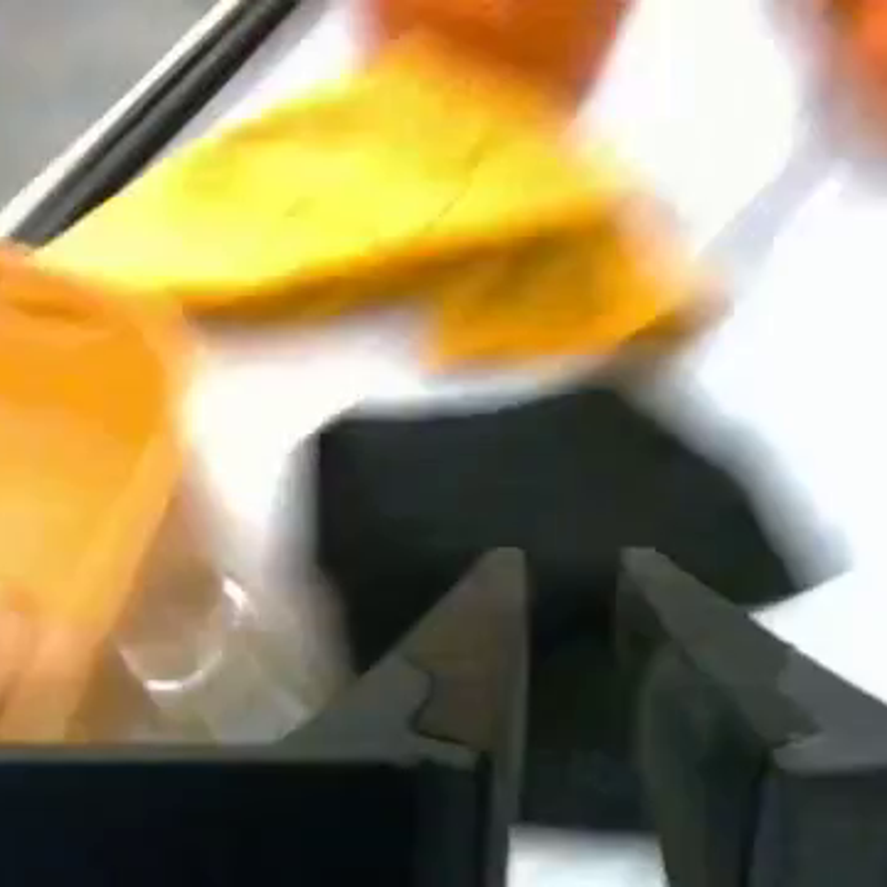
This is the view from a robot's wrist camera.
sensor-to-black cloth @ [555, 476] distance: 33 cm
